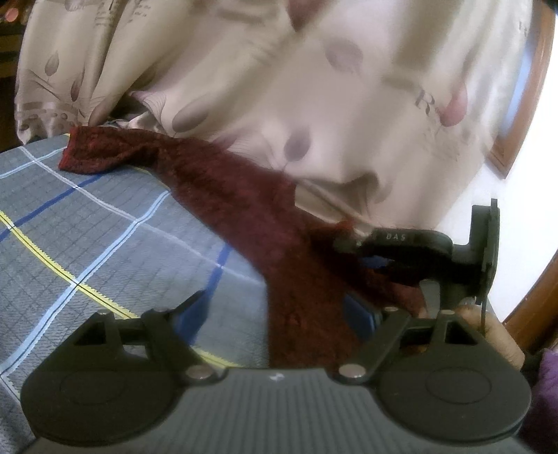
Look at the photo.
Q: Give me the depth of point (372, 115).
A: ~19.4 in
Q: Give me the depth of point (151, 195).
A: ~11.3 in
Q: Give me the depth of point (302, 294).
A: ~10.2 in
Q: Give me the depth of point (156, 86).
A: ~17.1 in
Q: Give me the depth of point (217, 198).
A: ~13.1 in
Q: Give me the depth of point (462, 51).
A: ~13.3 in
